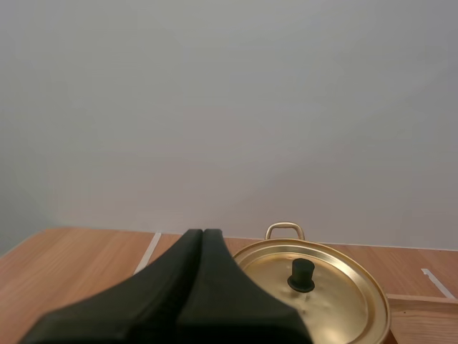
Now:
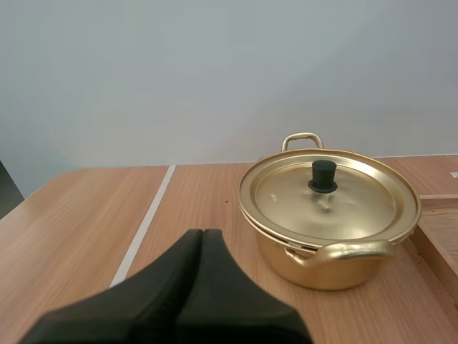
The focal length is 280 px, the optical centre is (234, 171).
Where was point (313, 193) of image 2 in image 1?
[291, 291]
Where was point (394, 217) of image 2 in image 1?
[366, 325]
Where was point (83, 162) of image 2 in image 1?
[69, 220]
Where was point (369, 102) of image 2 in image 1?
[349, 195]
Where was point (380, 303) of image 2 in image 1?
out of view
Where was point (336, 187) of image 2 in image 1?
[314, 286]
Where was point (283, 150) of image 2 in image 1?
[267, 238]
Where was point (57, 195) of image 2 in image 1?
[37, 254]
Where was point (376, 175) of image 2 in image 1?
[351, 275]
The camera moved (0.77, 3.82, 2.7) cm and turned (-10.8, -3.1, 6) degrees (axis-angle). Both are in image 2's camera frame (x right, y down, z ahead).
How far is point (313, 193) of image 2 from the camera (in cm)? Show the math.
Same point in image 1: (291, 291)
Lens distortion: small
Corrected for the turn = (291, 291) rotated by (10.8, 3.1, -6) degrees = (312, 227)
Parallax in y = 227 - 193 = 34 px
Pixels from centre = 227 - 171 = 56 px
Depth = (focal length * move down - pixels from centre * move ahead) / parallax = (280 * 3.82 - 56 * 2.7) / 34 = (1069.6 - 151.2) / 34 = 918.4 / 34 = 27.0 cm
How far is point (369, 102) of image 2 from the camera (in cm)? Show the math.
Same point in image 1: (349, 195)
Lens distortion: small
Corrected for the turn = (349, 195) rotated by (10.8, 3.1, -6) degrees = (367, 129)
Parallax in y = 129 - 102 = 27 px
Pixels from centre = 129 - 171 = -42 px
Depth = (focal length * move down - pixels from centre * move ahead) / parallax = (280 * 3.82 - (-42) * 2.7) / 27 = (1069.6 - (-113.4)) / 27 = 1183 / 27 = 43.8 cm
